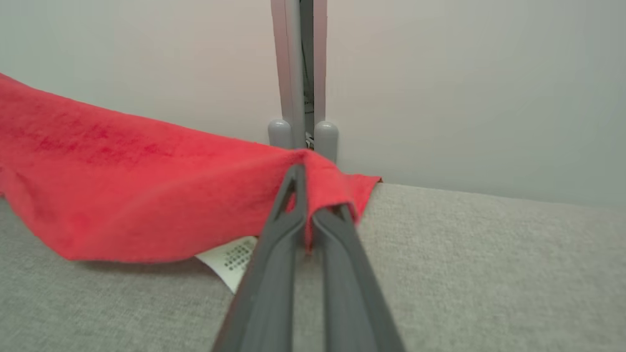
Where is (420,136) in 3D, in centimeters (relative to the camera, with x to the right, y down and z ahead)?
(16.7, -6.2, 46.7)

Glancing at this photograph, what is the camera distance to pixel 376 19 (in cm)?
37.4

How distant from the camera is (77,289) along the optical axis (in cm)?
15.7

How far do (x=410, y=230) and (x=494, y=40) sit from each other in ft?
1.04

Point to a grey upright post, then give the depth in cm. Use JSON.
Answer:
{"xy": [296, 30], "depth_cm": 41.1}

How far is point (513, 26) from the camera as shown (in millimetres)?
351

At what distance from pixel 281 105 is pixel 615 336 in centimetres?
43.1

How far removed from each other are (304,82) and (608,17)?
1.267 feet

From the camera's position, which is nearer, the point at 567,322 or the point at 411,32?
the point at 567,322

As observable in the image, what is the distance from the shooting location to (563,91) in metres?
0.39

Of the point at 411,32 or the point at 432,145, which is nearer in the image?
the point at 411,32

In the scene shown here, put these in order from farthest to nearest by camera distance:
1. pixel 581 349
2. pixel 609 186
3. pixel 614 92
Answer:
pixel 609 186, pixel 614 92, pixel 581 349

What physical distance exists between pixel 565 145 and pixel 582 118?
4.4cm

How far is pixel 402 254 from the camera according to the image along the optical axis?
0.17 meters

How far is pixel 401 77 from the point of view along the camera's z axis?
416 mm

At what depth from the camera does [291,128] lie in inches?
19.66

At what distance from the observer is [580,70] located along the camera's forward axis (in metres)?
0.37

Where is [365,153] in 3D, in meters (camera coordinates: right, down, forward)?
(0.088, -0.039, 0.508)

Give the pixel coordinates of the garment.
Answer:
[102,186]
